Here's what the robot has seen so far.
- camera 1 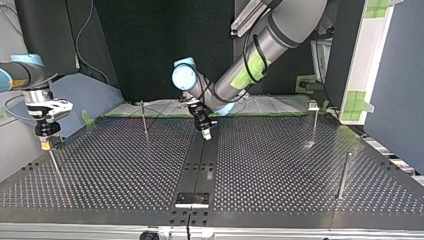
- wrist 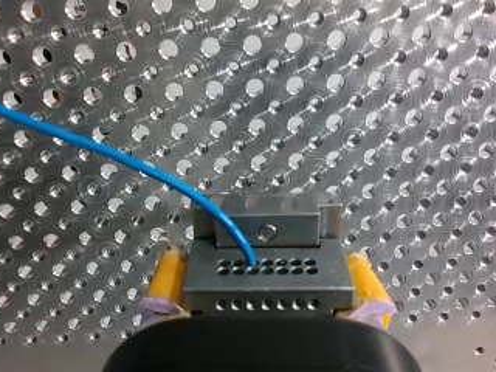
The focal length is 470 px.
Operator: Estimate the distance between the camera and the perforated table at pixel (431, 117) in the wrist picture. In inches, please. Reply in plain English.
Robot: The picture puts the perforated table at pixel (431, 117) in the wrist picture at a depth of 9.6in.
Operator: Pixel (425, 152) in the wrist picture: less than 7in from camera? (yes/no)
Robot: no
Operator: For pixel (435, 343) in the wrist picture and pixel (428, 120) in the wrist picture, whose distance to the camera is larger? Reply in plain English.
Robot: As for pixel (435, 343) in the wrist picture and pixel (428, 120) in the wrist picture, the farther away is pixel (435, 343) in the wrist picture.
